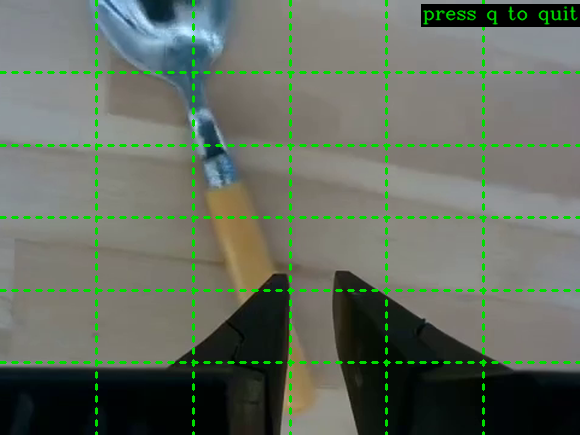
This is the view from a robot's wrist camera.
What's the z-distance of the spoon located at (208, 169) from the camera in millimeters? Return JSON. {"result_mm": 134}
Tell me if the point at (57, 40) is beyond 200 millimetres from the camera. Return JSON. {"result": false}
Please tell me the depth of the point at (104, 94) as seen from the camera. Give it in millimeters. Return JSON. {"result_mm": 124}
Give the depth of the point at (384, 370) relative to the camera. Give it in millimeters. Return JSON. {"result_mm": 64}
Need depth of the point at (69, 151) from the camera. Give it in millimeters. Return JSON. {"result_mm": 126}
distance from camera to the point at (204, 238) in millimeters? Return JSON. {"result_mm": 142}
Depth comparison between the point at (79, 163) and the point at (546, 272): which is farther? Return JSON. {"result": "point at (546, 272)"}
